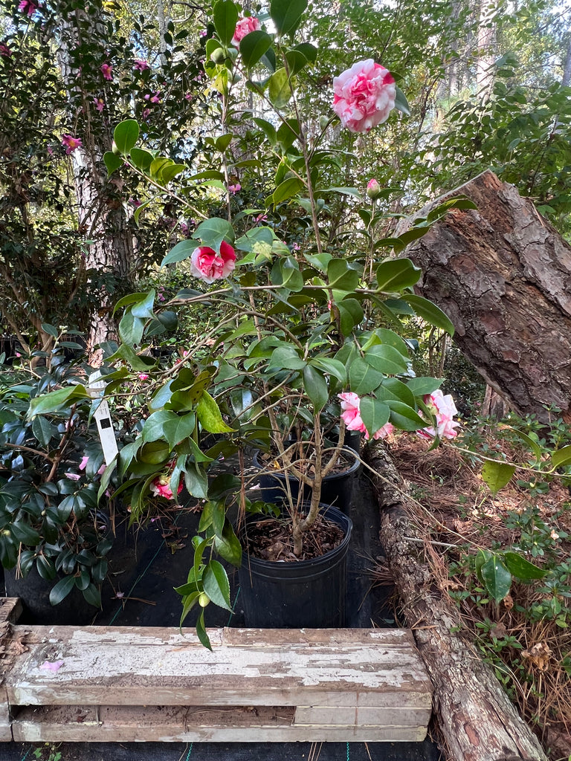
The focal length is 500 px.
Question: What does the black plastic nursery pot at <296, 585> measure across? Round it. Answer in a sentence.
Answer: Width-wise, the black plastic nursery pot at <296, 585> comes in at 0.27 metres.

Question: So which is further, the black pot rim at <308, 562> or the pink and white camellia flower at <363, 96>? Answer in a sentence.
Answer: Between the black pot rim at <308, 562> and the pink and white camellia flower at <363, 96>, the more distant from the lens is the black pot rim.

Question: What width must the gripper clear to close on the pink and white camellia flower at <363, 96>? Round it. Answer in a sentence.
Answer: The pink and white camellia flower at <363, 96> has a width of 0.10 metres.

